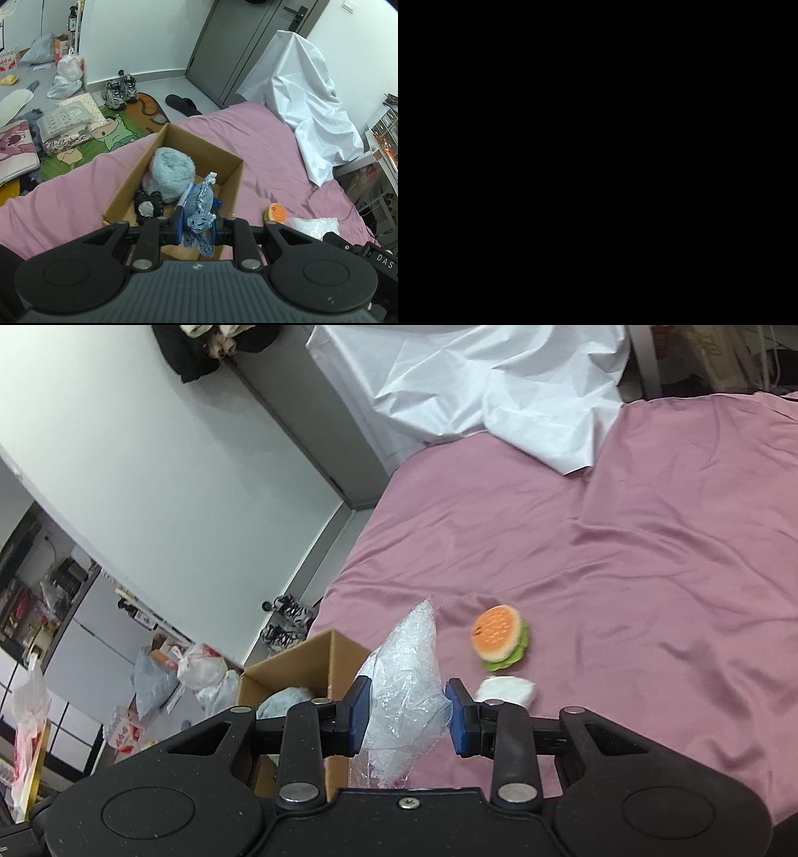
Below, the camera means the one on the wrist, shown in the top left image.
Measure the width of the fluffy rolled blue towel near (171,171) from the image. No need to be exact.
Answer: Approximately 68mm.
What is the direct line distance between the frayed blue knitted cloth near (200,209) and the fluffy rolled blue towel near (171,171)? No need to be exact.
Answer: Approximately 156mm.
